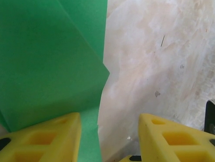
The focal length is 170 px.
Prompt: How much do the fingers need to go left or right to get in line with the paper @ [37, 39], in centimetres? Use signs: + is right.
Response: -2.8

